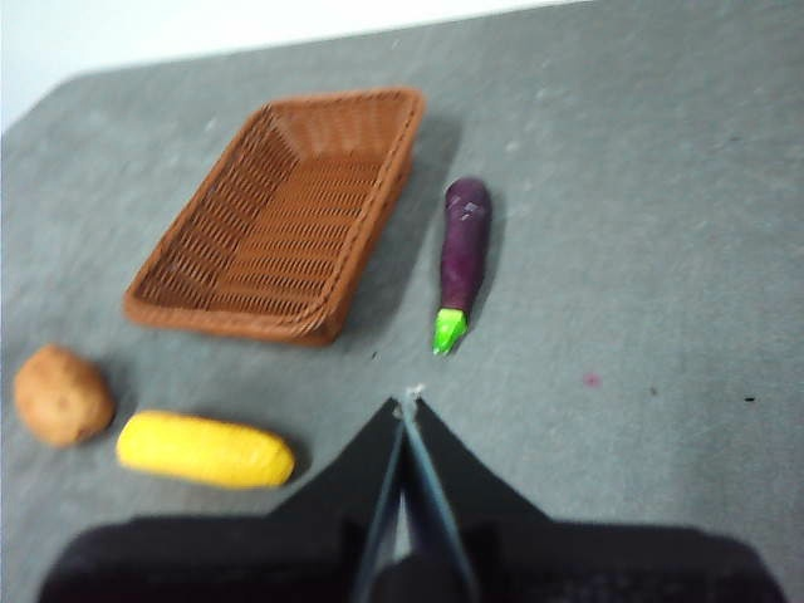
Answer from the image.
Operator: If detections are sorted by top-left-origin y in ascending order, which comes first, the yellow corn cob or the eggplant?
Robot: The eggplant
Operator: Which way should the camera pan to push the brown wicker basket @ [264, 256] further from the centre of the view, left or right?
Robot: Right
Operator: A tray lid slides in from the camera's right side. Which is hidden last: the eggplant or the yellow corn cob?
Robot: The yellow corn cob
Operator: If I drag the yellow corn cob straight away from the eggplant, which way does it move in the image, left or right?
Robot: Left
